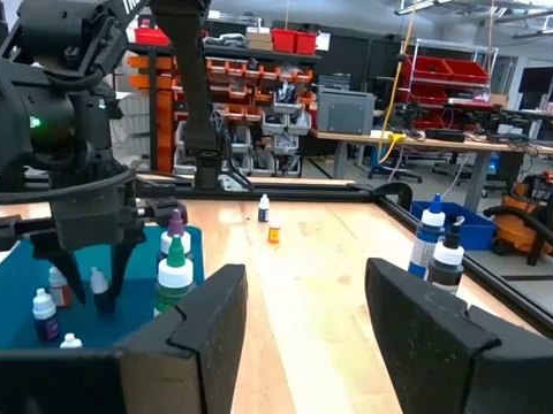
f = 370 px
the bottle seen at (43, 309) along-axis offset from the jaw tips (cm)	17.9
the black cap seen at (452, 235) from gripper fingertips (cm)	32.7
the bottle seen at (43, 309) vert. offset from the gripper axis, wrist cam (cm; count up as positive)	-14.3
the green cap seen at (175, 254) side relative to gripper (left/right)	left
side shift to align with the purple cap seen at (175, 225) (cm; positive means right)	-9.7
the bottle seen at (43, 309) lateral side relative to the gripper	left
the green cap seen at (175, 254) along-axis offset from the jaw tips (cm)	16.8
